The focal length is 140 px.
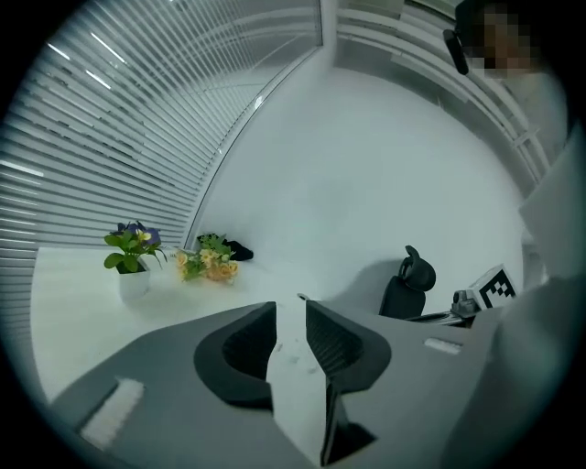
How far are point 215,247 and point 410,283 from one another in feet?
2.475

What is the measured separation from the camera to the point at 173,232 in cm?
43.5

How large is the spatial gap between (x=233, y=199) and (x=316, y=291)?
653mm

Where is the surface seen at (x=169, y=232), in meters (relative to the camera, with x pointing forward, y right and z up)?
(0.419, -0.466, 0.006)

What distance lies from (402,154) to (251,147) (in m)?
0.886

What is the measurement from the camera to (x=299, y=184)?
74.4 cm

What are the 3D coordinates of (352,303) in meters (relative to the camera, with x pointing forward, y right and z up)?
(0.651, 0.314, -0.370)

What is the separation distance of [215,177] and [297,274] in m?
0.597

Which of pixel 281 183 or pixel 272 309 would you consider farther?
pixel 281 183

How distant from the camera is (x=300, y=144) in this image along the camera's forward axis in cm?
76.0

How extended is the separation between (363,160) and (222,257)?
0.850 m

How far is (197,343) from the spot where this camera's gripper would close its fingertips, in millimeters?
83

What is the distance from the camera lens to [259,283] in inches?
21.27

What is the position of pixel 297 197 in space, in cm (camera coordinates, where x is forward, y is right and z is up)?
(74.1, 2.0, 20.0)

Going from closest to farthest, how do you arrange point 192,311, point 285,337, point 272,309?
1. point 272,309
2. point 192,311
3. point 285,337

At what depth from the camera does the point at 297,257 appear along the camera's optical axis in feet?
2.355

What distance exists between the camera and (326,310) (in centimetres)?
8.7

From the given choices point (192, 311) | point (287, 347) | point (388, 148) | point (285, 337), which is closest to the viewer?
point (192, 311)

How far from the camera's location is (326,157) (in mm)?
730

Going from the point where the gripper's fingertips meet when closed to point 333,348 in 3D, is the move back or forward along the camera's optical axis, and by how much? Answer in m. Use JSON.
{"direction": "back", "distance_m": 0.041}

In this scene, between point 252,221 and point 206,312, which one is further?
point 252,221

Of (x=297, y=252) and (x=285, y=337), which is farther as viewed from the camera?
(x=297, y=252)

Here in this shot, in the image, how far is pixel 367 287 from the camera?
647mm

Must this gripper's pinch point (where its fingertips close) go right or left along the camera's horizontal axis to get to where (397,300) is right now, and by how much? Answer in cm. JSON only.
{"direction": "right", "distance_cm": 37.5}

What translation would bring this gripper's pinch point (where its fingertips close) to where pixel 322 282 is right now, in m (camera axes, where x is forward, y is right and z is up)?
(0.577, 0.144, -0.201)

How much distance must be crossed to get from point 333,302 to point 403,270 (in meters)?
0.396

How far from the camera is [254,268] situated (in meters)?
0.673
